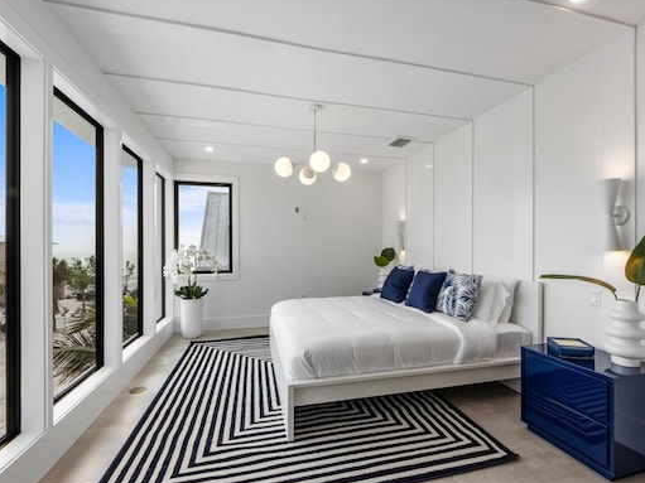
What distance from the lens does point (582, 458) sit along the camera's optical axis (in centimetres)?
193

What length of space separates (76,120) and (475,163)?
3692 mm

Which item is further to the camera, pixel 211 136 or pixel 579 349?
pixel 211 136

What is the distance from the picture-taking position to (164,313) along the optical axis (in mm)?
5113

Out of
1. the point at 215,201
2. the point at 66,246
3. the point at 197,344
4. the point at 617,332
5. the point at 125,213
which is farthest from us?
the point at 215,201

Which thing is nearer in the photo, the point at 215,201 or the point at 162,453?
the point at 162,453

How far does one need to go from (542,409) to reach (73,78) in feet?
12.4

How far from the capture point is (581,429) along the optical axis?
194 centimetres

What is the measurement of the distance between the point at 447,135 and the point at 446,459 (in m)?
3.52

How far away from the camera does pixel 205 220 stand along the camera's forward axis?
5448 millimetres

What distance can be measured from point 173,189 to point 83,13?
3353mm

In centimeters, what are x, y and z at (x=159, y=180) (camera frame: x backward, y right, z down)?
(-506, -240, -89)

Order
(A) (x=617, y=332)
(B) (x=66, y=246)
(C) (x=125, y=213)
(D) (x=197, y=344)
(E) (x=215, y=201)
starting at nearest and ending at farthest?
(A) (x=617, y=332)
(B) (x=66, y=246)
(C) (x=125, y=213)
(D) (x=197, y=344)
(E) (x=215, y=201)

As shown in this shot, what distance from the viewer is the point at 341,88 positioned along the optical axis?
9.75 feet

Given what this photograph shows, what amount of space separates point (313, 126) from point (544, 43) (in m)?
2.27

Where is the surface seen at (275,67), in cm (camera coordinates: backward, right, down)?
(-262, -35, -133)

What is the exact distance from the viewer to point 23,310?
6.09 ft

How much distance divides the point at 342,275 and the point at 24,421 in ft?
14.7

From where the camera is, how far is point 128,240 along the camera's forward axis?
148 inches

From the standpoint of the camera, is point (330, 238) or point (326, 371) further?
point (330, 238)

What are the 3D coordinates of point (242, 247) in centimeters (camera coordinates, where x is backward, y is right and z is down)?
(-545, -128, 11)

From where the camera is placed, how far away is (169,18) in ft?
6.88

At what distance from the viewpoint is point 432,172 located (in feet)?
14.8
